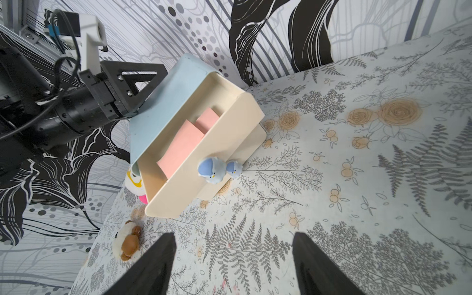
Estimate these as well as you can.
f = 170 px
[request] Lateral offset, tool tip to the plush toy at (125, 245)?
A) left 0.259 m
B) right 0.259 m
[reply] A) left 0.259 m
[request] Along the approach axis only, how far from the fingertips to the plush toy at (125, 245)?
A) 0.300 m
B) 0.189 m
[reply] B) 0.189 m
